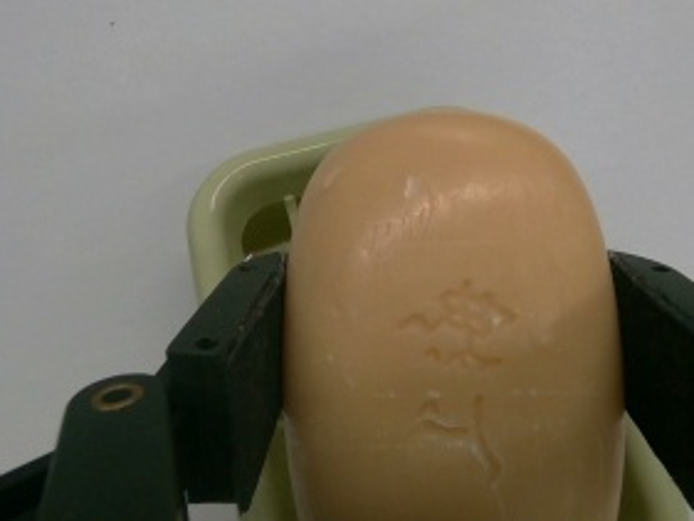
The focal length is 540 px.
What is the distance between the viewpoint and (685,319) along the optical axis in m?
0.070

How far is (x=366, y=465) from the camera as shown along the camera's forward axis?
0.243 ft

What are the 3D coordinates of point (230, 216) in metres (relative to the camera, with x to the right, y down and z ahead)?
(-0.028, -0.011, 0.133)

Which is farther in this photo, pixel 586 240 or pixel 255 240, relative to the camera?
pixel 255 240

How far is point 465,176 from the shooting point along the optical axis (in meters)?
0.080

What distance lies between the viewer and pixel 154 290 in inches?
6.13

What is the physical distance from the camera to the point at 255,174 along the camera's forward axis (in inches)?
5.22

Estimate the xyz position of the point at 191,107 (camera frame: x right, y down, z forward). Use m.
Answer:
(-0.050, -0.050, 0.180)

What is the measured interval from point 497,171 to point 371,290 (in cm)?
2.7

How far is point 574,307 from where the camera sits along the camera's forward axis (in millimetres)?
77

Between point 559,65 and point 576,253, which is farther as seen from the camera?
point 559,65

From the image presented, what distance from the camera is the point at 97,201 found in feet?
0.551

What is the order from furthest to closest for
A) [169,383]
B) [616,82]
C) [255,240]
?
[616,82]
[255,240]
[169,383]

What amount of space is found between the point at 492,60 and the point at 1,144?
16.2cm

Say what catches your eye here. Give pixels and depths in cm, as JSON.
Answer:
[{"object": "pale yellow-green soap dish", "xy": [240, 203], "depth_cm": 13.5}]

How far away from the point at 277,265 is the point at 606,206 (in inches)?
4.44

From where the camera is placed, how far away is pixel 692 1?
0.188 m

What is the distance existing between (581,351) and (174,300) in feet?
0.374
